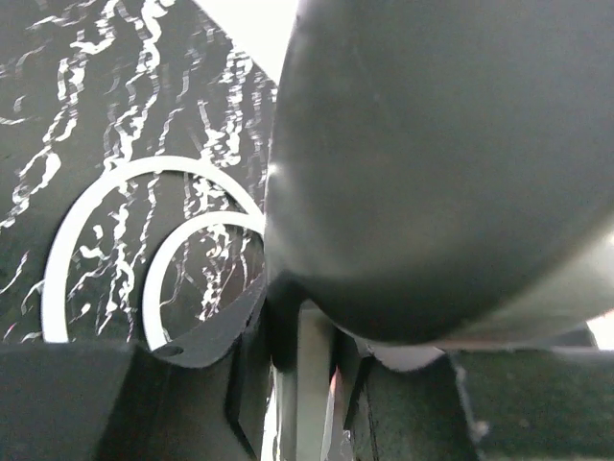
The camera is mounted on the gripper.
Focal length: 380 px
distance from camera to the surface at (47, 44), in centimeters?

33.5 centimeters.

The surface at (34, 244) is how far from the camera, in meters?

It's about 0.288 meters away.

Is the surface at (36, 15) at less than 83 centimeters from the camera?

yes

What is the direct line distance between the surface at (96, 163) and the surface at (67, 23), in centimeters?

14.3 centimeters or so.

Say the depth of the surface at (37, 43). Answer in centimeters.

I'd estimate 32.9 centimeters.

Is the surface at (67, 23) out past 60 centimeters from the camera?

no

